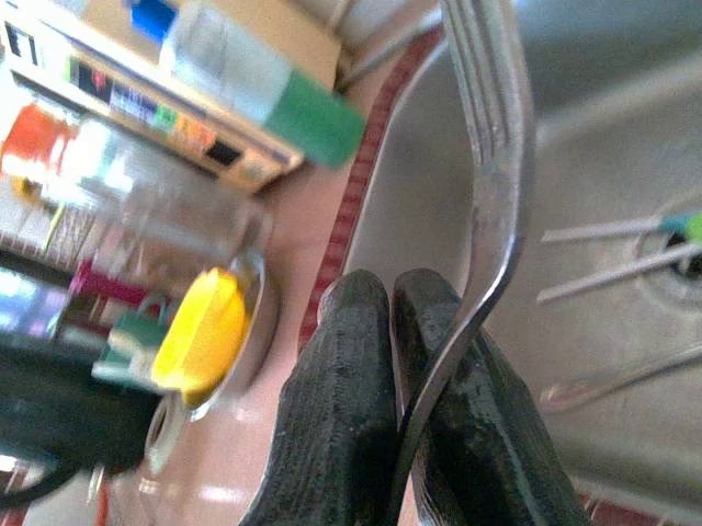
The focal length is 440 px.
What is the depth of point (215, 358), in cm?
38.1
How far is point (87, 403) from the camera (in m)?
0.52
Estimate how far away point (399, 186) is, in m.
0.38
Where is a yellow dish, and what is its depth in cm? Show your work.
Pixel: (199, 351)
Opposite edges: (179, 389), (235, 278)
Span in the image = √((235 - 179)² + (389 - 278)²) = 124 px
True span ≈ 11.0 cm
Distance = focal length × true span / span in the image = 440 × 11.0 / 124 = 39.0 cm
